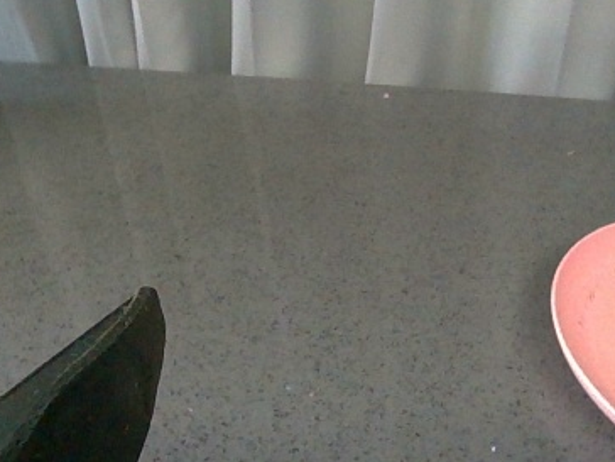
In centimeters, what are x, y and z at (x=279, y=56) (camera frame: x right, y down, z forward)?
(-3.0, -19.2, 73.5)

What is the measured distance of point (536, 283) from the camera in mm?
457

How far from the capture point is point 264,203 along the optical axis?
0.552 m

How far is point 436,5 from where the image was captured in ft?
2.198

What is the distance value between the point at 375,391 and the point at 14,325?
0.237 metres

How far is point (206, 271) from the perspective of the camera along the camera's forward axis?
0.486 metres

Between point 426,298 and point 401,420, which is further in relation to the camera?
point 426,298

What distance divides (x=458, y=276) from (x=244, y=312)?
0.149 meters

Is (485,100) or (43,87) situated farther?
(43,87)

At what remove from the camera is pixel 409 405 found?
384mm

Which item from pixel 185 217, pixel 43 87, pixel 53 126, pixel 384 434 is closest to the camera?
pixel 384 434

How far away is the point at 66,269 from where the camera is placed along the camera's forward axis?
19.59 inches

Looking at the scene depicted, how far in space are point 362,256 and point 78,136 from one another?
32.9 centimetres

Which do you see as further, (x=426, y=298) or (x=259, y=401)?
(x=426, y=298)

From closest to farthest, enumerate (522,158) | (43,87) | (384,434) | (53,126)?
(384,434) < (522,158) < (53,126) < (43,87)

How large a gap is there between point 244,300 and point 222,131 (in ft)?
0.805

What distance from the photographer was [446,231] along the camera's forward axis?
20.08 inches

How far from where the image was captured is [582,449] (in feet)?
1.159

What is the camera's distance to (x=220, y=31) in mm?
753

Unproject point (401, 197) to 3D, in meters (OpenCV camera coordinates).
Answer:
(0.077, -0.028, 0.549)

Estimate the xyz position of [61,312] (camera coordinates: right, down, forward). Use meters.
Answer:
(-0.160, 0.052, 0.462)

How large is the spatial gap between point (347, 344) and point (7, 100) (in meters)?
0.504

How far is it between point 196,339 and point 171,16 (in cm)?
42.9
